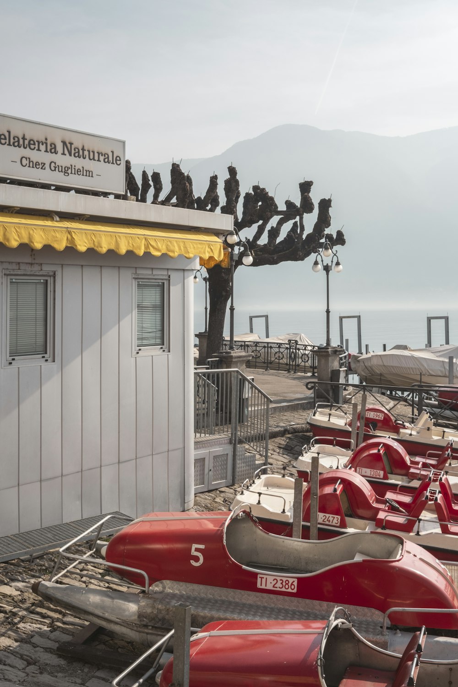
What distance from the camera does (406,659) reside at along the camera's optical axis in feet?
14.2

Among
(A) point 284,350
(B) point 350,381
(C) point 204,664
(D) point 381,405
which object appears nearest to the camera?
(C) point 204,664

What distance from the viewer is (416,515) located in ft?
26.5

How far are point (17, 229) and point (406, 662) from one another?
17.3ft

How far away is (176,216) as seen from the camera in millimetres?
8547

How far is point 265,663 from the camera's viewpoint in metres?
4.38

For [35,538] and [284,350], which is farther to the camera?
[284,350]

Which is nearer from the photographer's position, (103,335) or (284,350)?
(103,335)

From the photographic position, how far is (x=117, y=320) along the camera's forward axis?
825 cm

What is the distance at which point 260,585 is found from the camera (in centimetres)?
596

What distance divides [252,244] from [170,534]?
59.1ft

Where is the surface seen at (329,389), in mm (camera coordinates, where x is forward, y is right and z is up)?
(18688, 2913, -1353)

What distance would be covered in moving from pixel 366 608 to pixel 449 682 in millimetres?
1219

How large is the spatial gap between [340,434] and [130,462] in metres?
7.05

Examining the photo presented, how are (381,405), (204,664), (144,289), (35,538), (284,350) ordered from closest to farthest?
(204,664) → (35,538) → (144,289) → (381,405) → (284,350)

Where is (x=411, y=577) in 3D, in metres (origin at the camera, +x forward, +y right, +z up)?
(5.71, 1.62, -2.08)

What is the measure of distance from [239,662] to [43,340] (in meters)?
4.44

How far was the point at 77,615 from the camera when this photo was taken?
19.3 ft

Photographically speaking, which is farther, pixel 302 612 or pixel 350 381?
pixel 350 381

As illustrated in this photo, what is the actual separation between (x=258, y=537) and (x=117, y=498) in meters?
2.50

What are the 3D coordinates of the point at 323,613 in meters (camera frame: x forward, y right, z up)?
(5.71, 0.84, -2.40)

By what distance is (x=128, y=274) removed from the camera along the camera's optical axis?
8.38 m

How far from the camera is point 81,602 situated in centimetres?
584
